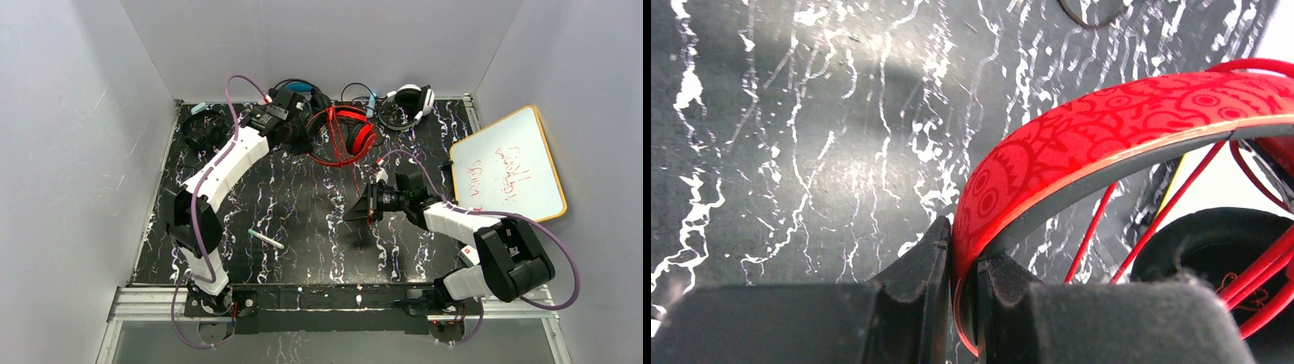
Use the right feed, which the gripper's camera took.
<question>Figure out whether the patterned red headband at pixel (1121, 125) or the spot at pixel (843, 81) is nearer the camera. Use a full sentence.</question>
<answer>Of the spot at pixel (843, 81) and the patterned red headband at pixel (1121, 125), the camera is closer to the patterned red headband at pixel (1121, 125).</answer>
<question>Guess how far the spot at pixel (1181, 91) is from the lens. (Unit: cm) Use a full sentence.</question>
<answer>In camera coordinates, the spot at pixel (1181, 91) has a depth of 8.8 centimetres.</answer>
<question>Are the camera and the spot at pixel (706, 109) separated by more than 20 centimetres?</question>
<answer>yes</answer>
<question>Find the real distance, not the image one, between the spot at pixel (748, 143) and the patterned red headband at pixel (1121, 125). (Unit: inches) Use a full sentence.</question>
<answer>As the crow flies, the spot at pixel (748, 143) to the patterned red headband at pixel (1121, 125) is 11.0 inches.</answer>
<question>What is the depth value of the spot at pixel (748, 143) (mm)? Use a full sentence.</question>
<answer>Relative to the camera, the spot at pixel (748, 143) sits at a depth of 260 millimetres.</answer>
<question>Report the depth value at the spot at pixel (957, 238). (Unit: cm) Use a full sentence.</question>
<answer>In this image, the depth of the spot at pixel (957, 238) is roughly 10.7 centimetres.</answer>
